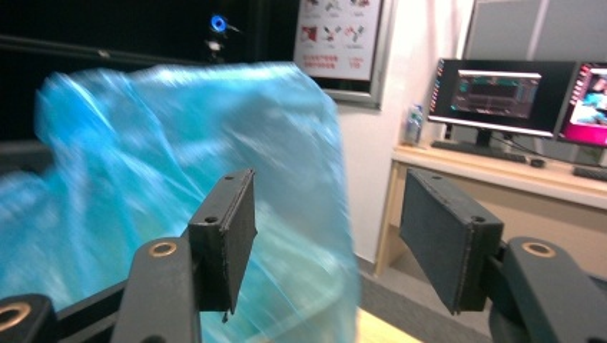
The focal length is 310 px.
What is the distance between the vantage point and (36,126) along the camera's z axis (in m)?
1.07

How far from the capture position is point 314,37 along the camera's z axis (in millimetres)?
1656

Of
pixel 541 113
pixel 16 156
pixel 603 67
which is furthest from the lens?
pixel 541 113

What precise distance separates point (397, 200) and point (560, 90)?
0.88 meters

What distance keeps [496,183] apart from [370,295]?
78.7cm

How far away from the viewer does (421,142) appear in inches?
65.16

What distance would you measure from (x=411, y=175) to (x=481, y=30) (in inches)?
88.27

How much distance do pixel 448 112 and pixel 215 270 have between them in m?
1.87

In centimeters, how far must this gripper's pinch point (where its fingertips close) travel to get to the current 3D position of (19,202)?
12.5

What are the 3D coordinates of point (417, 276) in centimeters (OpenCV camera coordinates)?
(64.4, 59.3, 173.9)

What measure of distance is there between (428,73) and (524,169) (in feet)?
2.20

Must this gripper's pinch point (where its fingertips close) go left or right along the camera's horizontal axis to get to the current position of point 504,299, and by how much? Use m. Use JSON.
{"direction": "right", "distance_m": 0.034}

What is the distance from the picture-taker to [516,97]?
1509 mm

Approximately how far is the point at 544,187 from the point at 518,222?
174 mm

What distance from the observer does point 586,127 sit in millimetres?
1352

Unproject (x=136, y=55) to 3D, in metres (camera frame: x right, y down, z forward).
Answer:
(-0.658, -0.462, 1.226)

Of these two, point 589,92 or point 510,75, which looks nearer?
point 589,92

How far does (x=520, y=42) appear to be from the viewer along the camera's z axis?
69.64 inches

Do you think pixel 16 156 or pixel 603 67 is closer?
pixel 16 156

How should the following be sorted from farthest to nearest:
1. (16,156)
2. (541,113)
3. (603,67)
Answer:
(541,113) > (603,67) > (16,156)

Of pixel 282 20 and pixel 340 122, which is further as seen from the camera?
pixel 340 122

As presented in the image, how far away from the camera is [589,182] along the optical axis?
3.892 feet

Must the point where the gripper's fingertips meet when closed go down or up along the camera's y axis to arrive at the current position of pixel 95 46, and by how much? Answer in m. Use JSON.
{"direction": "up", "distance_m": 0.463}

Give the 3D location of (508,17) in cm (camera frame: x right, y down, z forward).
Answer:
(119.3, -88.8, 178.2)

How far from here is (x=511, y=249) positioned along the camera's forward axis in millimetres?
64

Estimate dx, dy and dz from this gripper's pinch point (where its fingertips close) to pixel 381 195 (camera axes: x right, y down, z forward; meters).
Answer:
(0.400, 0.118, 1.500)

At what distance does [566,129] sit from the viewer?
139.8 centimetres
